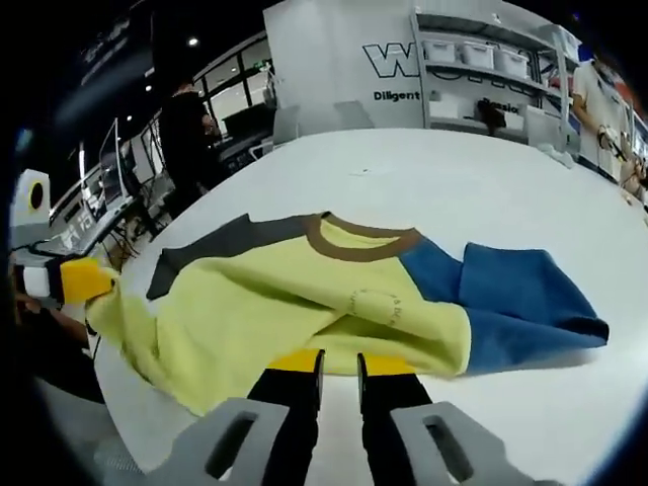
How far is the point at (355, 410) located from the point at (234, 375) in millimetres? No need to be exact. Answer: 97 millimeters
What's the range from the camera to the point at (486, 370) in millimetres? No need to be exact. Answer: 104 millimeters
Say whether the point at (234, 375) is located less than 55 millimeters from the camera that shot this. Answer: No
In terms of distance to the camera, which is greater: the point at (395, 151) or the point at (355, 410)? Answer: The point at (395, 151)
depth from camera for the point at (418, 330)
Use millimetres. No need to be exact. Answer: 120 millimeters
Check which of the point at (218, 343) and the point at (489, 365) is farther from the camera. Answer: The point at (218, 343)
